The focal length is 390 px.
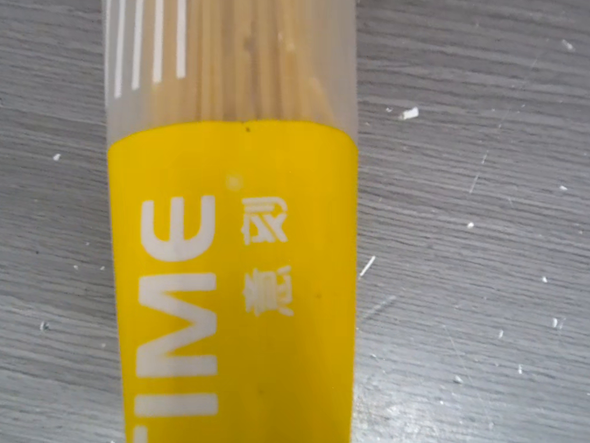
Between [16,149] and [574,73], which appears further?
[574,73]

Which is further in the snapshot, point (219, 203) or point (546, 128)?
point (546, 128)

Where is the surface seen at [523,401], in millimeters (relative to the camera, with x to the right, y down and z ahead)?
(90, 69, 173)

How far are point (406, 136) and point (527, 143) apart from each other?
0.046 meters

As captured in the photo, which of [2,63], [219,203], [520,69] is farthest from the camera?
[520,69]

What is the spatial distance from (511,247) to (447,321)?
36mm

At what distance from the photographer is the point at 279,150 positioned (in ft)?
0.213

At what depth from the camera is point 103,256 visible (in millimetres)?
146

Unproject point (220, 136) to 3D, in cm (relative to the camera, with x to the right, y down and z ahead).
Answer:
(-1.2, -1.3, 6.3)

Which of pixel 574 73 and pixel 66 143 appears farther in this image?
pixel 574 73

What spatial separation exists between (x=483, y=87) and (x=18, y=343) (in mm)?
207

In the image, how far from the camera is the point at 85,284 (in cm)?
14.5

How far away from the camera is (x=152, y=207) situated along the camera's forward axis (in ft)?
0.200

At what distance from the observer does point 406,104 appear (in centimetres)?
16.2

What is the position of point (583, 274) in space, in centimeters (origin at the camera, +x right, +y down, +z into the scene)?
(11.0, 2.0, 17.4)

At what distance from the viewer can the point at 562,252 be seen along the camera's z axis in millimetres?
173

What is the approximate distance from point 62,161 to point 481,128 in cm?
16.3

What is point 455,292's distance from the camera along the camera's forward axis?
6.59 inches

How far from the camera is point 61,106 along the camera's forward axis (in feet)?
0.468

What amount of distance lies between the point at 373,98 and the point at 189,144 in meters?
0.112

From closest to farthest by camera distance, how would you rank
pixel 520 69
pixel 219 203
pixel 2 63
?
1. pixel 219 203
2. pixel 2 63
3. pixel 520 69

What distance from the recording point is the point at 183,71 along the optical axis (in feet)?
0.217

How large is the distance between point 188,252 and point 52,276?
119mm
